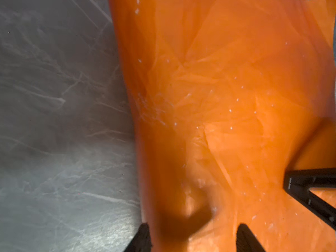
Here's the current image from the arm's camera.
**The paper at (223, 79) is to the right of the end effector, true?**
yes

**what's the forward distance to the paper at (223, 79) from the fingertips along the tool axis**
Measured along the approach axis, the fingertips are short of the paper at (223, 79) by 42 mm.

